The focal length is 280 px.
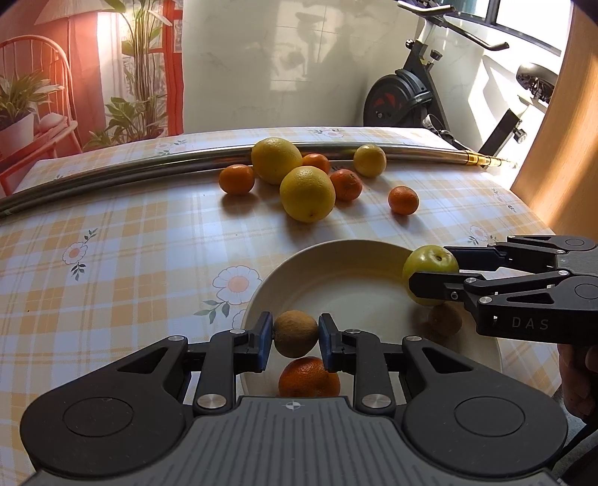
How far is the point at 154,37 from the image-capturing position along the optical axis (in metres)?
0.645

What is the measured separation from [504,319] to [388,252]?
12.0cm

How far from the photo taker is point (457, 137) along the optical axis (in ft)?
3.551

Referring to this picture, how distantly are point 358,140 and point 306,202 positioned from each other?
264mm

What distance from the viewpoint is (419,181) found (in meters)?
0.364

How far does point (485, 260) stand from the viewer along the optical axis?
0.582ft

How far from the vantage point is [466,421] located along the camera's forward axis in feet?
0.149

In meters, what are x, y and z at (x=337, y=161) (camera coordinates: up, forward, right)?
(0.124, 0.368, 0.059)

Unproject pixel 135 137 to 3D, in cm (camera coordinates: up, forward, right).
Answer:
(40.0, 80.8, -56.1)

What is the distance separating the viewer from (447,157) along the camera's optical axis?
424 mm

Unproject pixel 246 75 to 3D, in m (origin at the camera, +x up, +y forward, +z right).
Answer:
(0.841, 1.130, -0.230)

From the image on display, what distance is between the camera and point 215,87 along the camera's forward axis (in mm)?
1116

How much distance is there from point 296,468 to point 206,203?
26.8 cm

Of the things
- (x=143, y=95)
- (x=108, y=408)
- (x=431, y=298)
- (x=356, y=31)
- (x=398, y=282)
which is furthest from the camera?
(x=356, y=31)

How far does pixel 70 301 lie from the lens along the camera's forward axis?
172 millimetres

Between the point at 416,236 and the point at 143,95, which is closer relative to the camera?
the point at 416,236

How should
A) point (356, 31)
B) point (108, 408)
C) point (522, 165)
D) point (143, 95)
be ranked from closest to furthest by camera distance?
point (108, 408)
point (522, 165)
point (143, 95)
point (356, 31)

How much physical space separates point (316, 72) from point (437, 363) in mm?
1491

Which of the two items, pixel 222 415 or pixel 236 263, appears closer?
pixel 222 415

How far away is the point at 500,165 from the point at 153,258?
0.677 metres

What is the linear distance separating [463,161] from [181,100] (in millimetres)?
999

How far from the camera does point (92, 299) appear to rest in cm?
17.8
